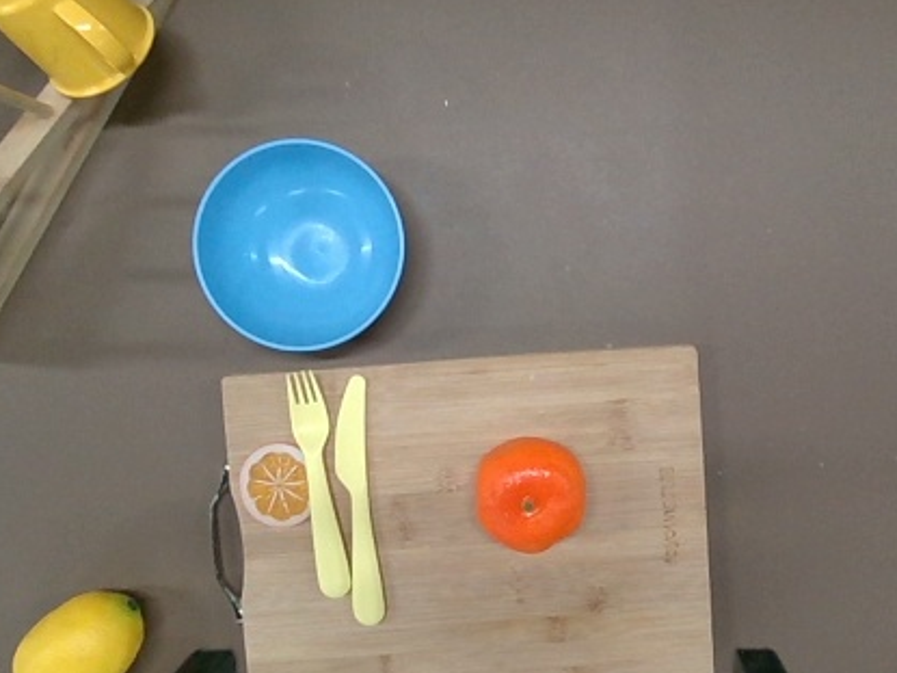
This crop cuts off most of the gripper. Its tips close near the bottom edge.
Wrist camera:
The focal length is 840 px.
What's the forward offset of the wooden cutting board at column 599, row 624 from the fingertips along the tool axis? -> 41.1 centimeters
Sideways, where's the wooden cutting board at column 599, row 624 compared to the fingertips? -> right by 5.1 centimeters
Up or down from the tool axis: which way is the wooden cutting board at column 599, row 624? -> down
